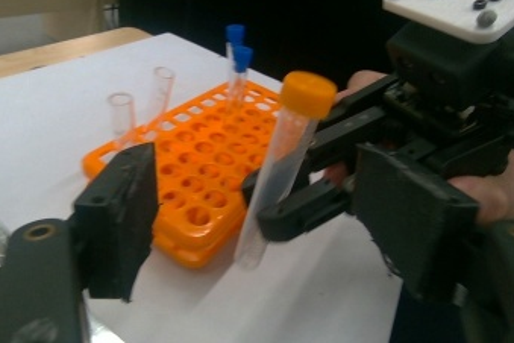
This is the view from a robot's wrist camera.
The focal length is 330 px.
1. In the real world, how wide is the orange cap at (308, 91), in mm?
20 mm
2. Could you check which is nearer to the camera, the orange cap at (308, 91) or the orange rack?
the orange cap
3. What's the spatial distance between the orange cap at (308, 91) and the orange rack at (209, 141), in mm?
186 mm
